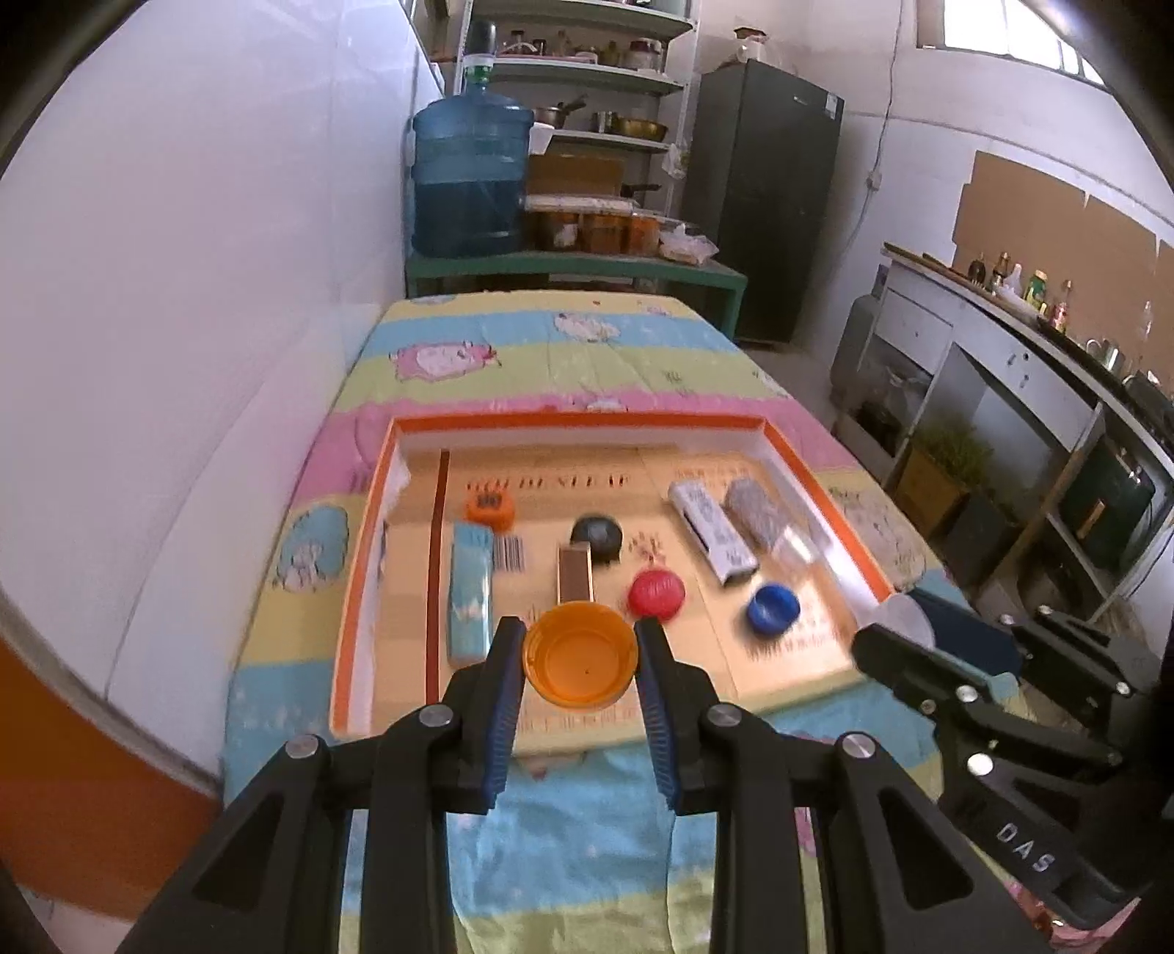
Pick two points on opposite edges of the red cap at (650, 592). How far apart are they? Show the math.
Real size ≈ 3.0 cm
Endpoints: (630, 588), (684, 599)
Size in the image = √((684 − 630)² + (599 − 588)²) = 55 px
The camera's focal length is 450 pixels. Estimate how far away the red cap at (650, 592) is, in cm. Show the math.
Depth = focal length × real size / size in the image = 450 × 3.0 / 55 = 24.5 cm
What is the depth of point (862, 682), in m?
0.209
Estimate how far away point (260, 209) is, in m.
0.195
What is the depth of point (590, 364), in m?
0.461
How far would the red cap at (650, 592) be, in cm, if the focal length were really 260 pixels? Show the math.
Depth = focal length × real size / size in the image = 260 × 3.0 / 55 = 14.2 cm
